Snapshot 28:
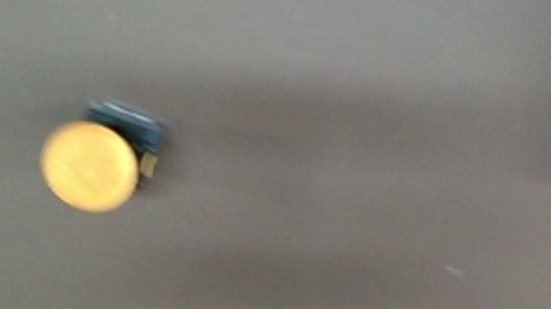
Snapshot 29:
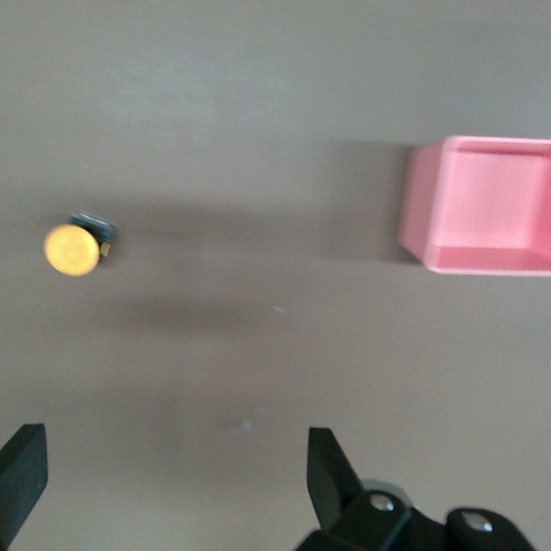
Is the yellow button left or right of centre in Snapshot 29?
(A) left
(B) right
A
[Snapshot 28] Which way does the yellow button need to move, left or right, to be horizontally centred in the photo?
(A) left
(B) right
B
